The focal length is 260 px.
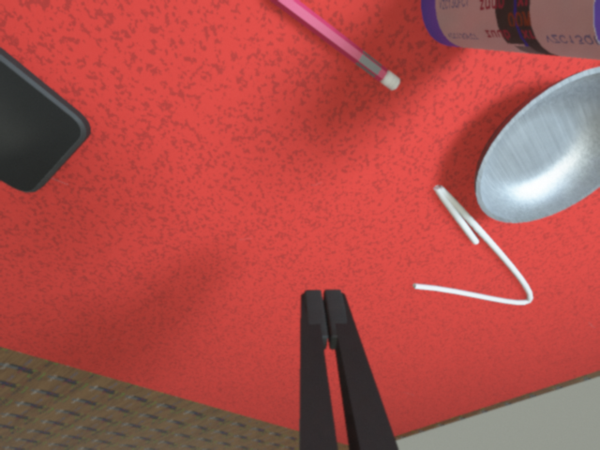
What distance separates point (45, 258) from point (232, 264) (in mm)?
146

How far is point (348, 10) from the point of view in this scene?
0.13m

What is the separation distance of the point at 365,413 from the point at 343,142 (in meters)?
0.15

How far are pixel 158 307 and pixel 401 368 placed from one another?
1.147 ft

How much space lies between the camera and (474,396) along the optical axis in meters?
0.49

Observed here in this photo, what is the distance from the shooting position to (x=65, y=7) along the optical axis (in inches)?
4.84

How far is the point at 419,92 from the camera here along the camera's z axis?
0.523 feet

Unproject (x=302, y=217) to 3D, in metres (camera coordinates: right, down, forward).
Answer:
(0.002, -0.006, 0.208)

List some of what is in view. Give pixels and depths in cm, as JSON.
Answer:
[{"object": "bowl", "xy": [543, 153], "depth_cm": 18.8}, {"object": "pencil", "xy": [337, 41], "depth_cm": 13.5}]

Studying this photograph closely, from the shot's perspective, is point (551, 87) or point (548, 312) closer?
point (551, 87)

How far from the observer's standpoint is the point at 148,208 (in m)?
0.19

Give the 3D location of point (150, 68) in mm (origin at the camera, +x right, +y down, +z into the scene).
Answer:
(-81, -84, 140)

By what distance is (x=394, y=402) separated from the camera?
0.47 m

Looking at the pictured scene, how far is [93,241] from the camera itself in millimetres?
204

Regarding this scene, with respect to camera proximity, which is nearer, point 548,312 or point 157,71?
point 157,71

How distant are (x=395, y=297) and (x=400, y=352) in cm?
12.8

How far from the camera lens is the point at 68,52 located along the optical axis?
0.437ft
